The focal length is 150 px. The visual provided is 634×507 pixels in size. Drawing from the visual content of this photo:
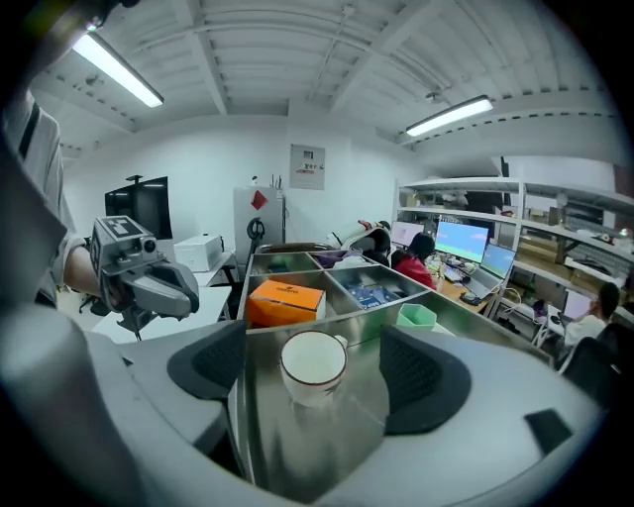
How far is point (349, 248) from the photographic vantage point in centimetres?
85.7

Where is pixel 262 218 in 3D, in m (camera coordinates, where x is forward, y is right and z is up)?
(1.474, -0.536, 0.356)

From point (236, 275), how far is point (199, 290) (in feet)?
3.711

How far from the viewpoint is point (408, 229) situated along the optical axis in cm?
196.4

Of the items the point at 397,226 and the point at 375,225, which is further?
the point at 397,226

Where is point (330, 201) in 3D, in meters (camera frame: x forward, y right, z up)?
(1.972, 0.222, 0.703)

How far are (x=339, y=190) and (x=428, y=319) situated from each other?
2.010 metres

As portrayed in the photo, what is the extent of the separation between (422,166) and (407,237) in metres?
1.852

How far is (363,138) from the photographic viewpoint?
200.4 cm

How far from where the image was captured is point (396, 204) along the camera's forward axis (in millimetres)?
2415

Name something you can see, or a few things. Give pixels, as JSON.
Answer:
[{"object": "white cup", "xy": [314, 362]}]

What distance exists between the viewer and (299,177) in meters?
1.773

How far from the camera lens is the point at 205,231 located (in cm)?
180.7

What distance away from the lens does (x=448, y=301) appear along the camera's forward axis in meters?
0.271

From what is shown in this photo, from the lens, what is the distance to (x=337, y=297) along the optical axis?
1.187 ft

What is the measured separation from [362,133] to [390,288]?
260.2 centimetres

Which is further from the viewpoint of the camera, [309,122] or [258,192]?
[309,122]

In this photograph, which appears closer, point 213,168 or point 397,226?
point 213,168
